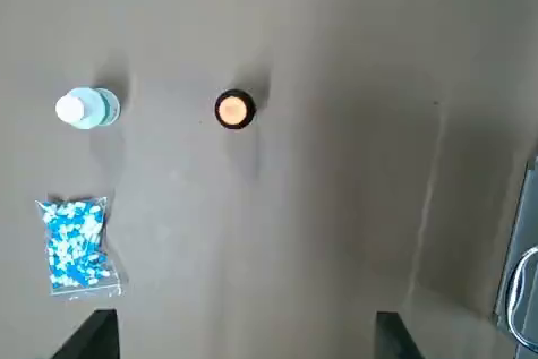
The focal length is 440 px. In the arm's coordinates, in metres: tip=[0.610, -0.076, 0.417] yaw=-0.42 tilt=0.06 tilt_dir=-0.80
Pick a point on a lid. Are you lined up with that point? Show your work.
Lid: pixel (70, 108)
Going straight down, the gripper lands at: (254, 168)
Error right in the picture ≈ -0.189 m
Error up in the picture ≈ 0.078 m
Picture right, in the arm's axes = (cos(yaw), sin(yaw)) = (cos(-0.42), sin(-0.42)) = (0.913, -0.408)
Picture up, in the arm's axes = (-sin(yaw), cos(yaw)) = (0.408, 0.913)
Move = error right · picture right + error up · picture up = -0.189 · (0.913, -0.408) + 0.078 · (0.408, 0.913) = (-0.141, 0.148) m
Target = tip + move = (0.610, -0.076) + (-0.141, 0.148) = (0.469, 0.072) m
Length of the move = √((-0.141)² + 0.148²) = 0.204 m
Lined up (within 0.02 m)? 0.204 ≥ 0.02, so no
